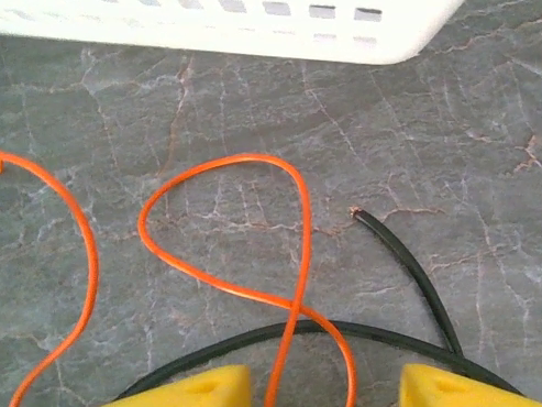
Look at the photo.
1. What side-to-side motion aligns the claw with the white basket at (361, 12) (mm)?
right 8
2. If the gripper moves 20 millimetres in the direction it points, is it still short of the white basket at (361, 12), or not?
Yes
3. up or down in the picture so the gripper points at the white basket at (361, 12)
up
